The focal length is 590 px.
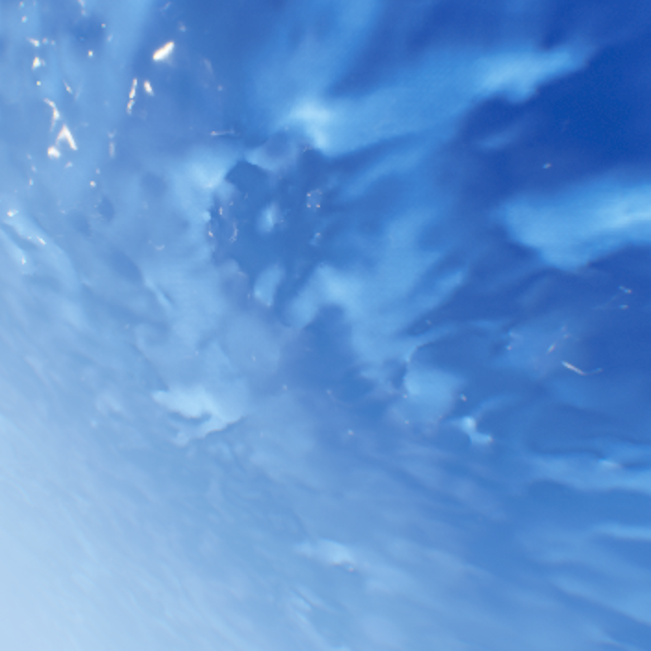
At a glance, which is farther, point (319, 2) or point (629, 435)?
point (629, 435)

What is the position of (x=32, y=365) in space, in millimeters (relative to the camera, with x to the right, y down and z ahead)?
(-10784, 1418, 20942)

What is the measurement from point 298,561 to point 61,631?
39904 millimetres

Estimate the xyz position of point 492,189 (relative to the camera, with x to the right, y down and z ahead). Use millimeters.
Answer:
(2287, -1959, 8479)

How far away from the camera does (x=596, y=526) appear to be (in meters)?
11.8

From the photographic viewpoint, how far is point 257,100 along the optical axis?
9.26m

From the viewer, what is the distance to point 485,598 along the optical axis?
1492 cm

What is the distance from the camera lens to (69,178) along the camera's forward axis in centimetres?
1305

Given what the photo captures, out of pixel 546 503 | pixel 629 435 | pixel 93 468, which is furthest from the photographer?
pixel 93 468

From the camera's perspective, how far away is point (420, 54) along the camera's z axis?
7.65 metres

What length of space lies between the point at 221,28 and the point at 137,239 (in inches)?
234

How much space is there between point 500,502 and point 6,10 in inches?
549

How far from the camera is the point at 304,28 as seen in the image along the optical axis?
8.10 metres

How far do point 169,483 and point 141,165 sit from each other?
12.5 metres

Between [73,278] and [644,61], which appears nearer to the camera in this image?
[644,61]

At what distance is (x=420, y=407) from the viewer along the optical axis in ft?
39.5

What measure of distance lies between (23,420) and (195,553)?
9.35m

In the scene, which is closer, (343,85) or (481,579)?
(343,85)

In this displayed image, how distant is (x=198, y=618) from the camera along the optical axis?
27.3 meters

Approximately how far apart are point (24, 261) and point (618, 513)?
50.8 ft

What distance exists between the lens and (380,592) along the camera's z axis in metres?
17.3

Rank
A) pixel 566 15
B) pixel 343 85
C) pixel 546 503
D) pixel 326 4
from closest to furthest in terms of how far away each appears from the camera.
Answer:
pixel 566 15, pixel 326 4, pixel 343 85, pixel 546 503

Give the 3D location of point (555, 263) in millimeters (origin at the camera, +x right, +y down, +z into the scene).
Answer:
(3145, -955, 8799)
